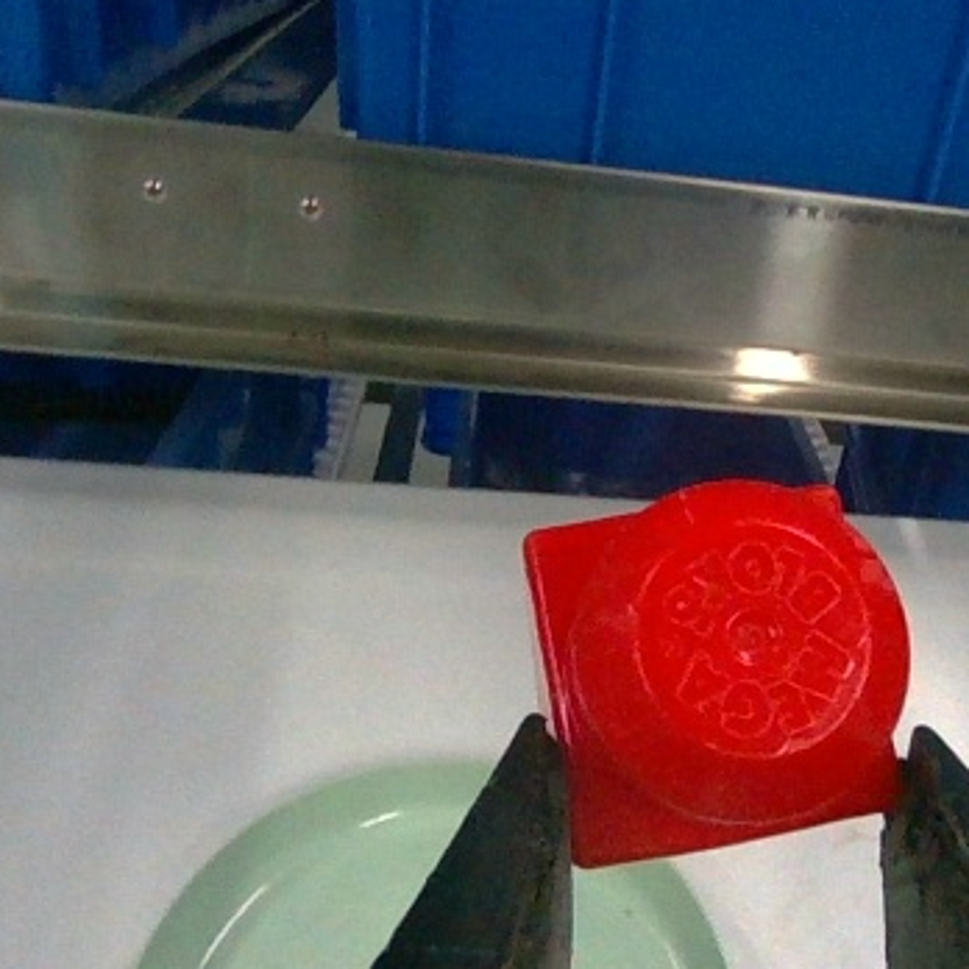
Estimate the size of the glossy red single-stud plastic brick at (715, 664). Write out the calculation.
True span ≈ 3.1 cm
Endpoints: (550, 692), (905, 634)
Span in pixels = √((905 - 550)² + (692 - 634)²) = 360 px
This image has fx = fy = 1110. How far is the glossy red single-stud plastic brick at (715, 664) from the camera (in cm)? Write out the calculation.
Depth = focal length × true span / span in pixels = 1110 × 3.1 / 360 = 9.6 cm
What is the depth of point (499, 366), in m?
0.467
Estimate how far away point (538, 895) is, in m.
0.078
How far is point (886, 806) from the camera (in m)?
0.097
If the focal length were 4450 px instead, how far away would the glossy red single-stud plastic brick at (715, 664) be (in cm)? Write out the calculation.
Depth = focal length × true span / span in pixels = 4450 × 3.1 / 360 = 38.3 cm
